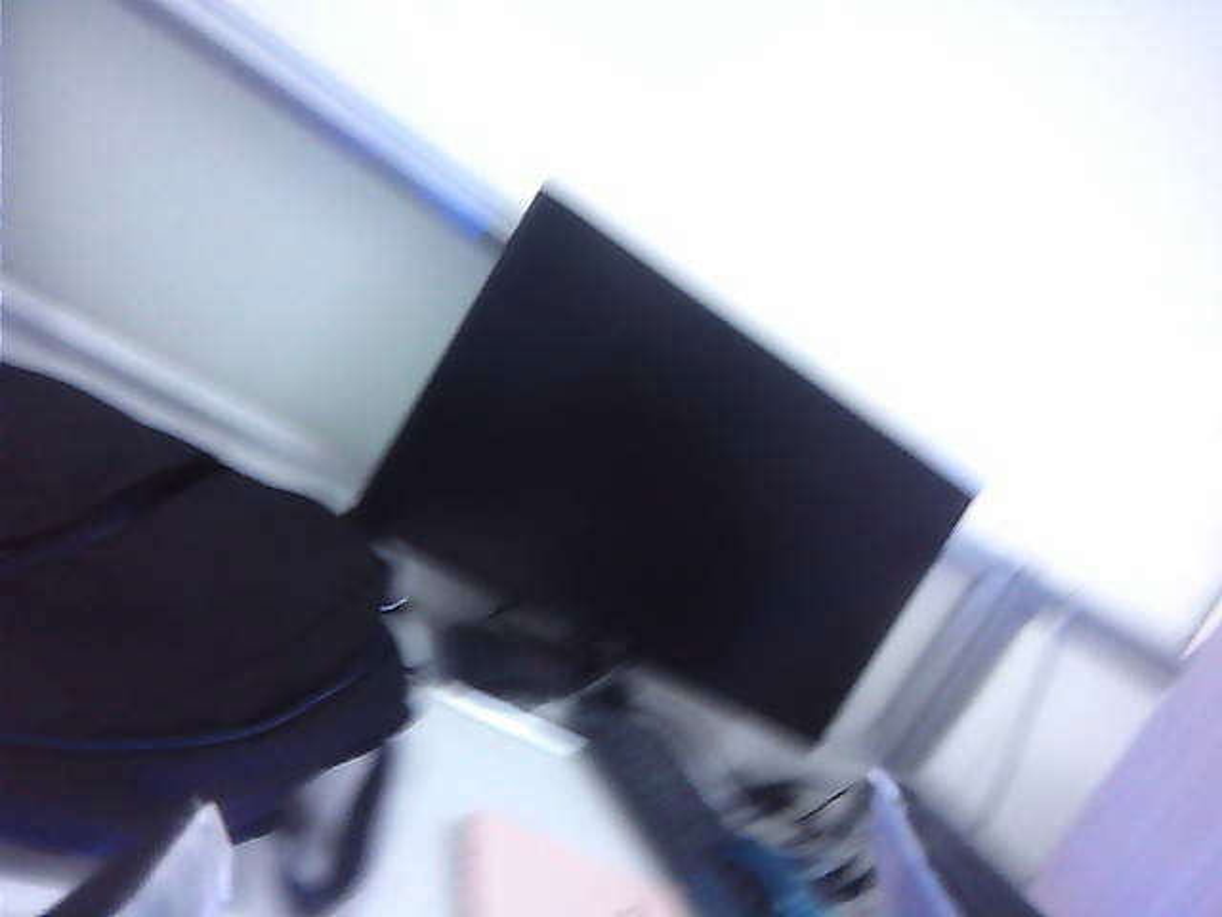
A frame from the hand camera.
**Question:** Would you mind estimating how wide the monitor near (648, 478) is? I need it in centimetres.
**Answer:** around 30.8 cm

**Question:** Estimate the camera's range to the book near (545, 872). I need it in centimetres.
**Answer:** around 53.1 cm

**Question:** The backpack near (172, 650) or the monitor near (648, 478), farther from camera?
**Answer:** the monitor

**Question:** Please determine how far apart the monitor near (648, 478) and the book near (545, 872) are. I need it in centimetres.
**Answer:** around 34.5 cm

